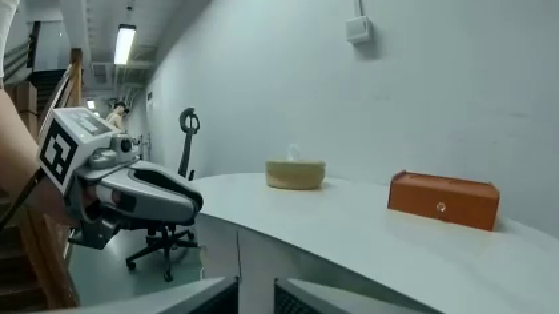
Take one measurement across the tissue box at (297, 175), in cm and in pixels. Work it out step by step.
True span ≈ 20.4 cm
Edges: (265, 174), (323, 176)
Span in the image = sqrt((323 - 265)^2 + (176 - 174)^2) = 58 px
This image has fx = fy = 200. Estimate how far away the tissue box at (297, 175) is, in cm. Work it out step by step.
Depth = focal length * true span / span in the image = 200 * 20.4 / 58 = 70.3 cm
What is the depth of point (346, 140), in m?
0.77
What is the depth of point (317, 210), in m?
0.48
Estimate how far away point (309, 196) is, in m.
0.60
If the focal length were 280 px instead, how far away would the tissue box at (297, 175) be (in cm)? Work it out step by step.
Depth = focal length * true span / span in the image = 280 * 20.4 / 58 = 98.5 cm
